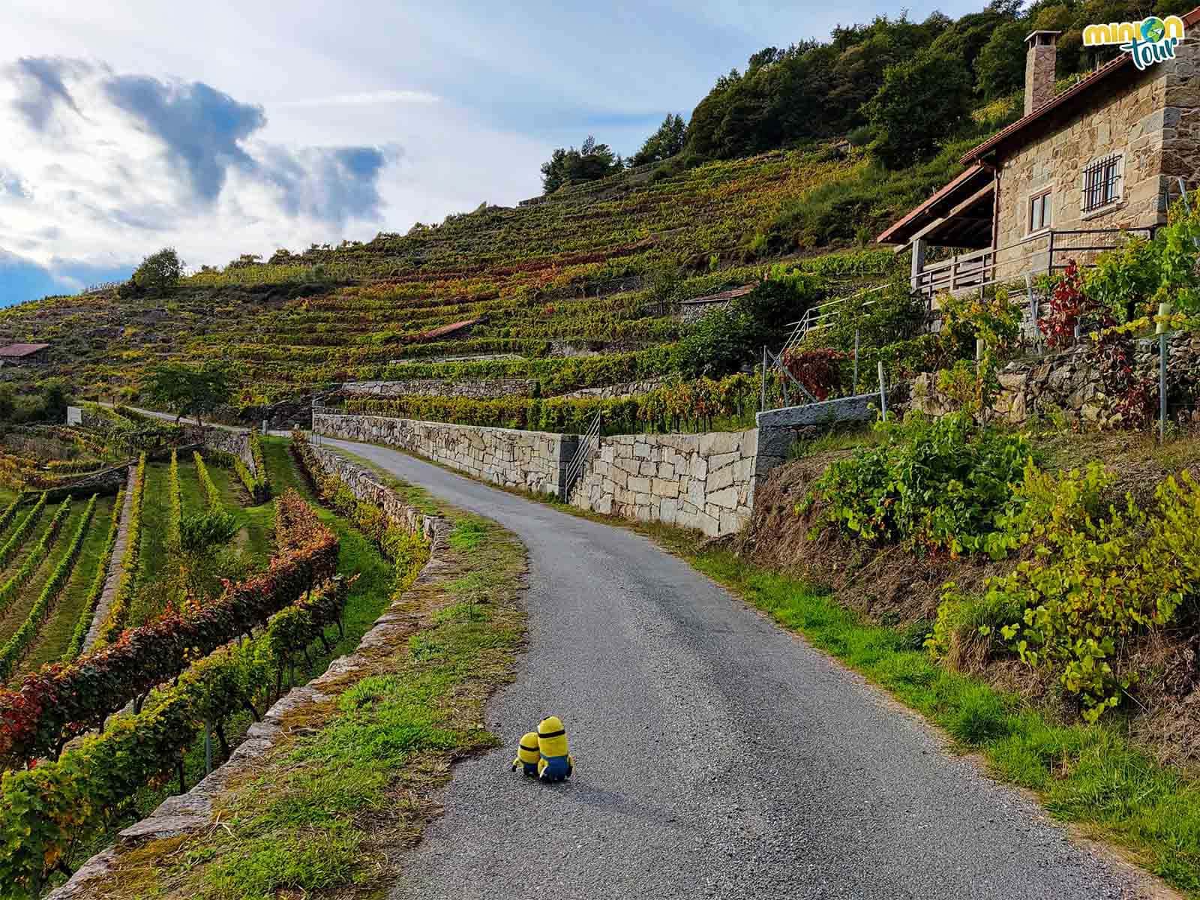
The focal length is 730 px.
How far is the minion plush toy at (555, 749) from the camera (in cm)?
405.9
